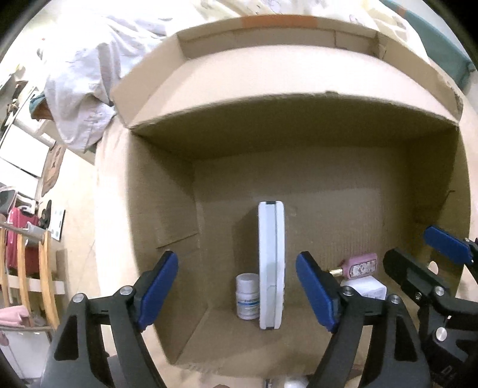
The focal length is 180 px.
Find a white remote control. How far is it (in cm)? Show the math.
Pixel: (270, 263)
Opposite edges: (258, 265), (285, 265)
Apparent size = 285 - 258 = 27 px
Actual size ≈ 2.2 cm
Distance = focal length · actual size / apparent size = 180 · 2.2 / 27 = 14.7 cm
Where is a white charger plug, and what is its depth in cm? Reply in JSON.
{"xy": [369, 288], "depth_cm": 13.3}
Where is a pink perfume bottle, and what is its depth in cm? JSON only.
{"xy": [360, 266], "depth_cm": 15.5}
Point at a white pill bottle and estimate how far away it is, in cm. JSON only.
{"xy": [247, 295], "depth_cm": 16.5}
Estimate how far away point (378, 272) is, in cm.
15.9
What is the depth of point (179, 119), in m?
0.096
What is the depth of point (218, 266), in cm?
19.2
